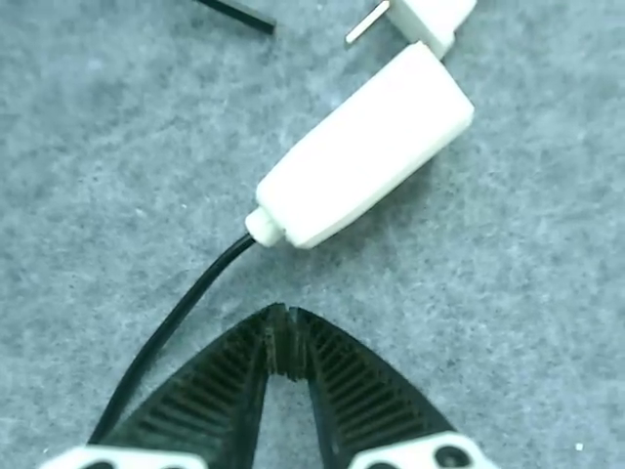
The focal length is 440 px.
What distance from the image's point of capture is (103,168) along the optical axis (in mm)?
125

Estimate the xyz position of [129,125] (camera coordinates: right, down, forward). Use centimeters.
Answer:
(-5.4, -3.0, 12.3)

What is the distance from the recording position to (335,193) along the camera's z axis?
97mm

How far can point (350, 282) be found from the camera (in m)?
0.13

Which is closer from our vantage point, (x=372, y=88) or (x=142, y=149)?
(x=372, y=88)

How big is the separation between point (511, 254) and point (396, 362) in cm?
4.4

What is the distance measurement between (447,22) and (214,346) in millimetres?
94

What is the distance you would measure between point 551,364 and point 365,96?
9.3 cm

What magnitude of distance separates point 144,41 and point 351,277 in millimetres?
86

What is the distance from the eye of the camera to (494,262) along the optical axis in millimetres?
123

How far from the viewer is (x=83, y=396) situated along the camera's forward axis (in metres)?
0.14

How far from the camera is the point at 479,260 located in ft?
0.40

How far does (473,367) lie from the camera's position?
0.13 metres

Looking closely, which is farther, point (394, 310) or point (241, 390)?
point (394, 310)

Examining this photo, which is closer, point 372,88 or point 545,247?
point 372,88

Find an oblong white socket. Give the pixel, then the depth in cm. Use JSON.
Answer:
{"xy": [362, 161], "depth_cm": 9.6}

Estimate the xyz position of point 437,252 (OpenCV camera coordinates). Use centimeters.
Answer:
(3.2, 0.5, 12.3)

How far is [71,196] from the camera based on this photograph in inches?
4.97
